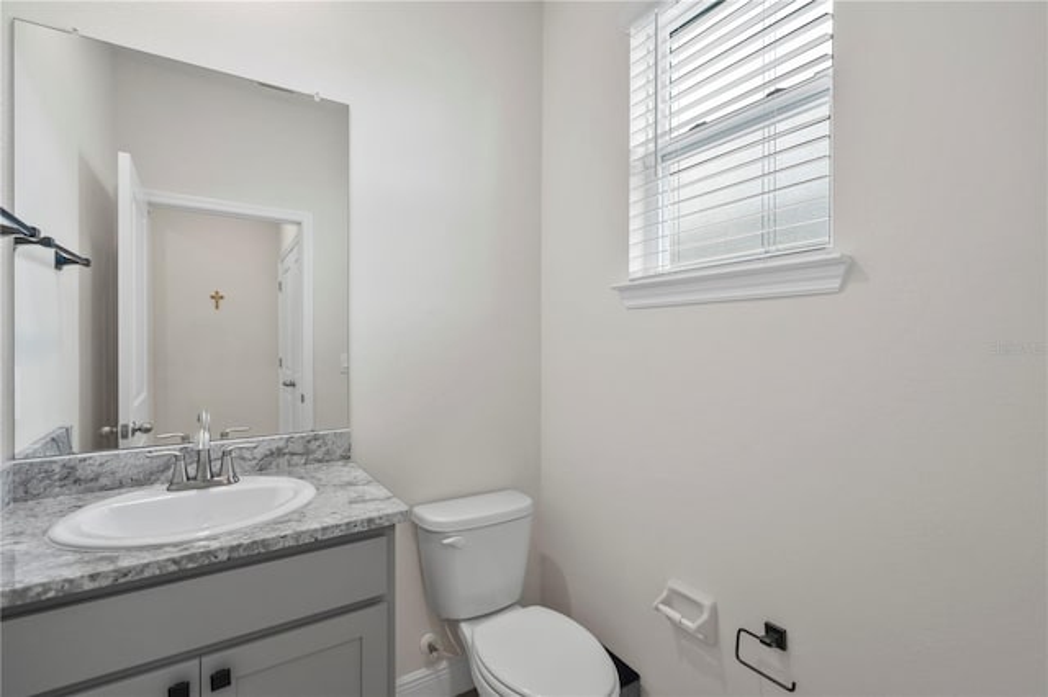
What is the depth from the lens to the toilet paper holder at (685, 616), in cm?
140.8
